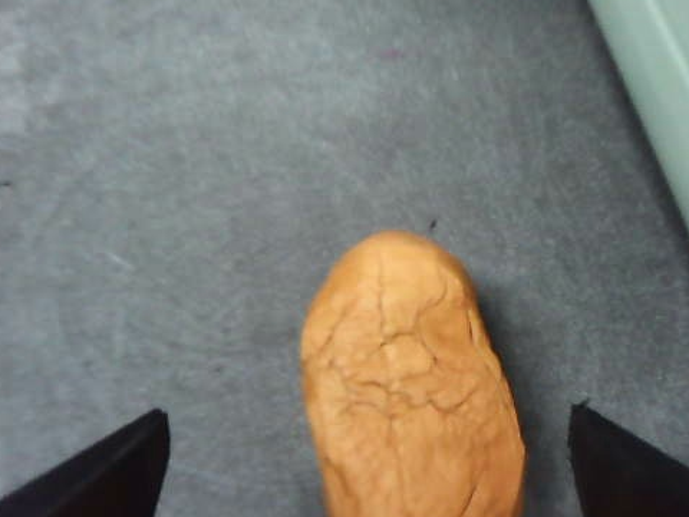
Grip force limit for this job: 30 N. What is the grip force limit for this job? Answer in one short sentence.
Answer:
The grip force limit is 30 N.
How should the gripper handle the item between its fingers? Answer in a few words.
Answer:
Gently, gripping both sides evenly.
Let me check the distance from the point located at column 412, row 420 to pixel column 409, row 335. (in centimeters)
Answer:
Roughly 2.0 centimetres in a straight line.
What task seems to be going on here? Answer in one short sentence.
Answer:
The gripper seems to be lined up to pick something up from the surface.
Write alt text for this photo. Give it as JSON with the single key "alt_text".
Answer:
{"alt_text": "A cracked, rounded orange object on a scuffed grey surface, with two dark gripper tips at the bottom and a pale green edge at the top right."}
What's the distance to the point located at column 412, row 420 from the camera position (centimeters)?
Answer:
Somewhere near 14.5 centimetres.
